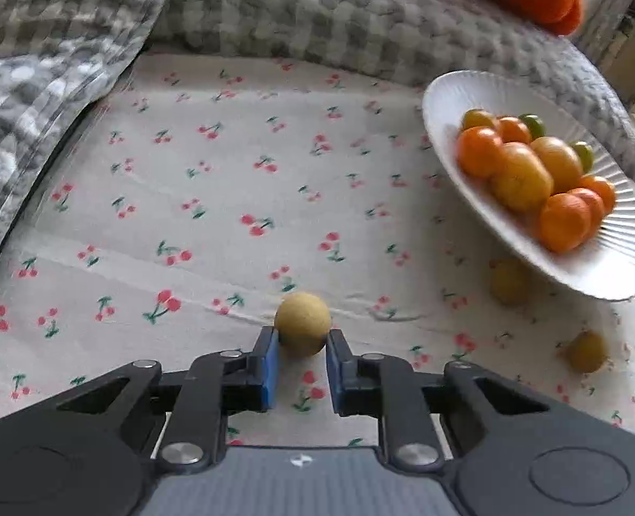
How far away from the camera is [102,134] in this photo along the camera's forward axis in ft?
0.706

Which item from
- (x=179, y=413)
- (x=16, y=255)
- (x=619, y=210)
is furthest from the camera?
(x=619, y=210)

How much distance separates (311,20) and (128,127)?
0.163 m

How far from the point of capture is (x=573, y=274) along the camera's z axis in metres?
0.205

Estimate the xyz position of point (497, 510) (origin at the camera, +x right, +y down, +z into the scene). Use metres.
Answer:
(0.027, 0.037, 0.046)

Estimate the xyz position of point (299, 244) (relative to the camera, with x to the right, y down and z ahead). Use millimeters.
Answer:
(-9, -7, 208)

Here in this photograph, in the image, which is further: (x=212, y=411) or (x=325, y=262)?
(x=325, y=262)

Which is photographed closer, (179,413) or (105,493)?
(105,493)

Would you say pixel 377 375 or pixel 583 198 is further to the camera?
pixel 583 198

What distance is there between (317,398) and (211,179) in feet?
0.429

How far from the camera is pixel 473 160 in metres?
0.219

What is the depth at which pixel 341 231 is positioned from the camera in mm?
218

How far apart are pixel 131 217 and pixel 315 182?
0.107 metres

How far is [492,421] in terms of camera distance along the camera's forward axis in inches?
2.60

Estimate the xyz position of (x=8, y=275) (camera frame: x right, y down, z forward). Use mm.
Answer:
(-154, 10, 155)

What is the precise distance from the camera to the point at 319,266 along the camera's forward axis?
20.3 cm

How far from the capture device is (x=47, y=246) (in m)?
0.169

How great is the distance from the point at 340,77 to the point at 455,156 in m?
0.125

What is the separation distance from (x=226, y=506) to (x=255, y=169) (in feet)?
0.661

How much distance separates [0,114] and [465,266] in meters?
0.277

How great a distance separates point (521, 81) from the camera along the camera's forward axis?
0.311 m

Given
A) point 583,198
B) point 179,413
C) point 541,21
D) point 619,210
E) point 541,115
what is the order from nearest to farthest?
point 179,413 → point 583,198 → point 619,210 → point 541,115 → point 541,21

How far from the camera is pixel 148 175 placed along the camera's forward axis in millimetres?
208
